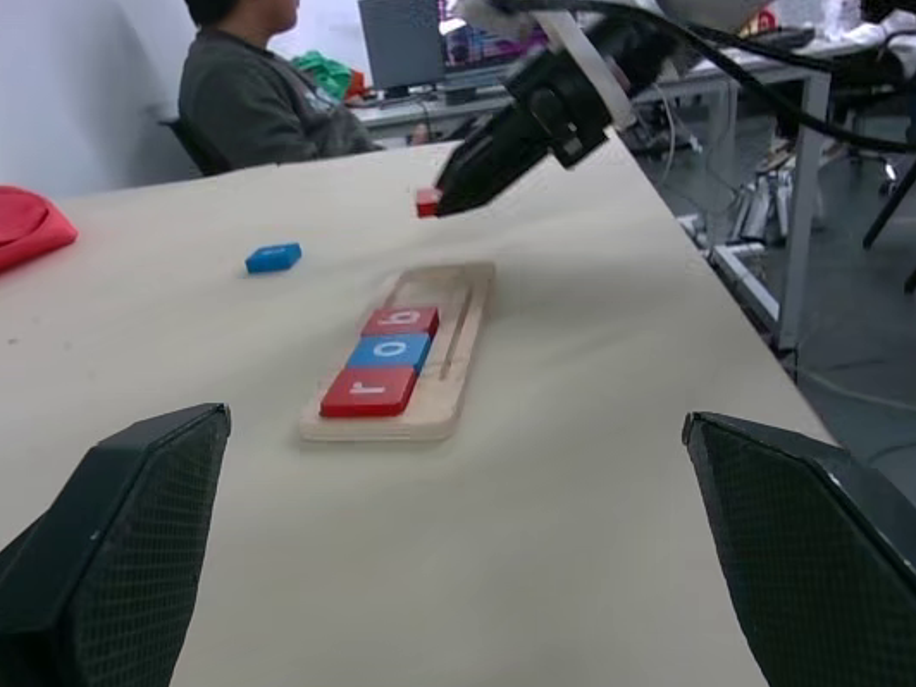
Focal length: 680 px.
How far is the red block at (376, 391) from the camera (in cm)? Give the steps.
Physical size ≈ 3.0 cm
Edges: (325, 394), (413, 390)
Apparent size = sqrt((413 - 325)^2 + (394 - 390)^2) = 88 px
Distance from the camera = focal length * physical size / apparent size = 680 * 3.0 / 88 = 23.2 cm
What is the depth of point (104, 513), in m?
0.064
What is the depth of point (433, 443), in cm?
21.6
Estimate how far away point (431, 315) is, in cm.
28.7
